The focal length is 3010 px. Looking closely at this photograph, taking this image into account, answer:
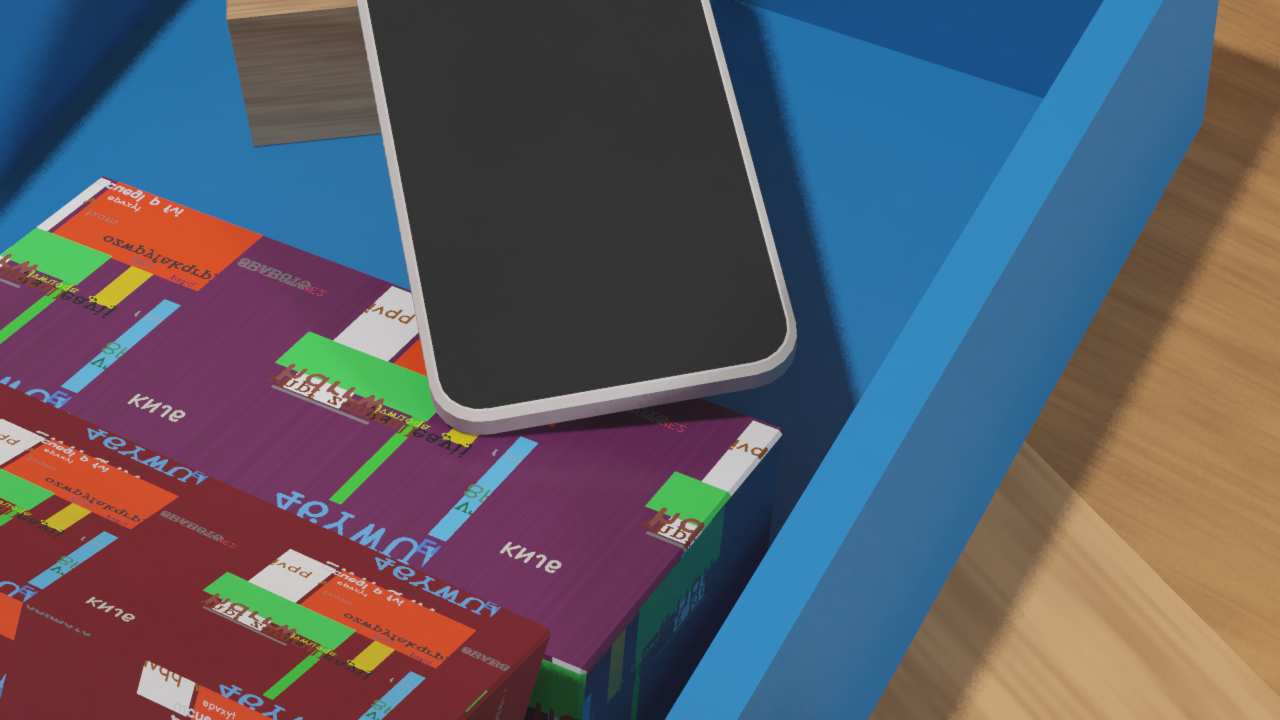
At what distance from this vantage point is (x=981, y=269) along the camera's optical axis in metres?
0.590

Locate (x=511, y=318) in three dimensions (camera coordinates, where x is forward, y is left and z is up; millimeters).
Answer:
(607, 26, 8)

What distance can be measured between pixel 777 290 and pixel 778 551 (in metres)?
0.079

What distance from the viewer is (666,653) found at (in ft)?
1.931

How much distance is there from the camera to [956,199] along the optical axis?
700 mm

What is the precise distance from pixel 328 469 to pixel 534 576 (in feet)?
0.164

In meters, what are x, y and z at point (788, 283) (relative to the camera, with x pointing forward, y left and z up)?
(0.686, -0.034, 0.017)

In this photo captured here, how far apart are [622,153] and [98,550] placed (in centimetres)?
16.5

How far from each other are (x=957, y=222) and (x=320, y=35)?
0.153m

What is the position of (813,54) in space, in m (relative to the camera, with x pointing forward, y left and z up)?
(0.734, -0.042, 0.074)

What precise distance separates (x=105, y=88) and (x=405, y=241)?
0.498ft

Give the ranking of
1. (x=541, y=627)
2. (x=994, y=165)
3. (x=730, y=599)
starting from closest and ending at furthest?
(x=541, y=627)
(x=730, y=599)
(x=994, y=165)

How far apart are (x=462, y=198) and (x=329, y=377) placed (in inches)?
1.83

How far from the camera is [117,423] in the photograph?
1.955 feet

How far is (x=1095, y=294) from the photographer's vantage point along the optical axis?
2.207 ft

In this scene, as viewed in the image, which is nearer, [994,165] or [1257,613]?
[1257,613]

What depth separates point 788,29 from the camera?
29.13 inches

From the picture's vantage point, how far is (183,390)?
606 millimetres

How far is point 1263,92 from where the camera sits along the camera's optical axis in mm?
722

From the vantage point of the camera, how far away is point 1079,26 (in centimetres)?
69.8

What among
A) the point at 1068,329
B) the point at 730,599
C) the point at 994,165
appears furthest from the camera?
the point at 994,165

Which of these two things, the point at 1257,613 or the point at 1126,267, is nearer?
the point at 1257,613

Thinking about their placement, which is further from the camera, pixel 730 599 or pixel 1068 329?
pixel 1068 329
